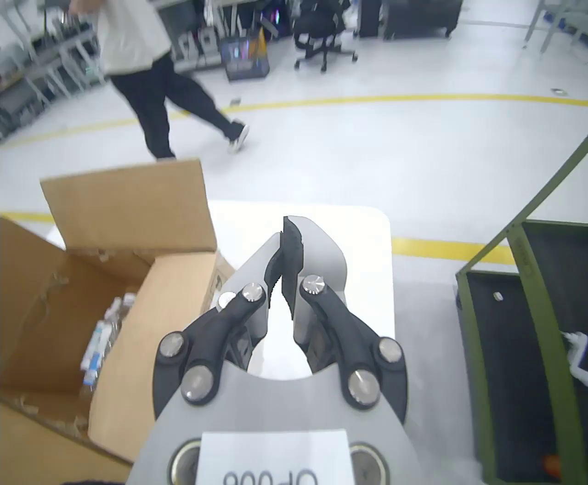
Camera distance of the green metal rack @ [487, 321]? Tell me briefly.
Depth: 73 cm.
Camera distance of pixel [464, 124]? Tell me briefly.
Depth: 147 cm.
Camera distance of pixel [333, 91]? Tell me briefly.
Depth: 201 cm.
Camera distance of pixel [154, 280]? Tell me briefly.
Depth: 29 cm.
Camera distance of pixel [403, 22]? Tell me briefly.
Depth: 229 cm.
Camera distance of pixel [486, 385]? Tell me briefly.
Depth: 63 cm.
closest to cam between pixel [446, 328] and pixel [424, 73]? Tell me briefly.
pixel [446, 328]
Quick check: how far is pixel [333, 91] from the green metal rack @ [487, 321]? Tell me briefly.
It's about 213 cm.
